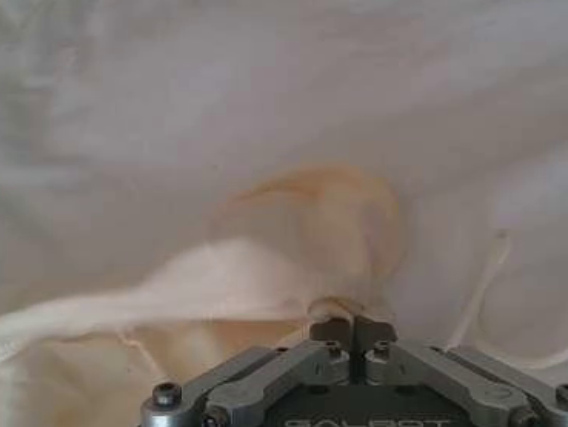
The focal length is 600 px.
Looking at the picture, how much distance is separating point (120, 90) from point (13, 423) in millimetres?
286

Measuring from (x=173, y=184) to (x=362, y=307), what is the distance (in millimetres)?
173

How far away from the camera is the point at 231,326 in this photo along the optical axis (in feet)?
0.781

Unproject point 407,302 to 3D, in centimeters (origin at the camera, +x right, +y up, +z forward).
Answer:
(4.5, -3.3, 21.9)

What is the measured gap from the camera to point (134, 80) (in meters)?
0.456

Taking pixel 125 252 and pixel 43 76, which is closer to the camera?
pixel 125 252

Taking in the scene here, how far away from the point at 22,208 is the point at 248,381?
30.2cm

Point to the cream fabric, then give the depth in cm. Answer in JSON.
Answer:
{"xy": [311, 227], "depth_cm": 24.6}

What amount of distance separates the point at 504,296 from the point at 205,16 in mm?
369

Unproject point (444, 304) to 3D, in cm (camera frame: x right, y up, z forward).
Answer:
(5.6, -3.2, 21.0)

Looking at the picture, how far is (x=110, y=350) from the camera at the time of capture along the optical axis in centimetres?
24.7

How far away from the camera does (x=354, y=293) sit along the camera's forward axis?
218 mm

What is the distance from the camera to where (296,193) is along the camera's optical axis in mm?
265

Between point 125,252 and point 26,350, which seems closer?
point 26,350

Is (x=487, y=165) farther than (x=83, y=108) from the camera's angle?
No

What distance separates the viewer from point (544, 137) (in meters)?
0.249

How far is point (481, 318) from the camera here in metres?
0.200

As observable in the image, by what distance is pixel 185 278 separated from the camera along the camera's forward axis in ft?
0.822
